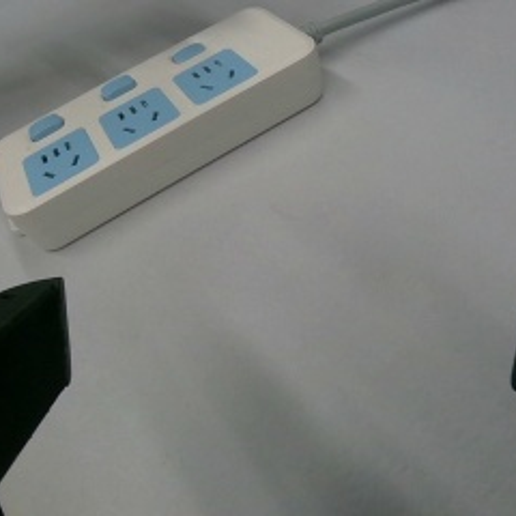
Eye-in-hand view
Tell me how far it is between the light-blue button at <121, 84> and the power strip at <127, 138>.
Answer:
1.7 inches
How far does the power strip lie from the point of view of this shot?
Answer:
8.4 inches
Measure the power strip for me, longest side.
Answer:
6.4 inches
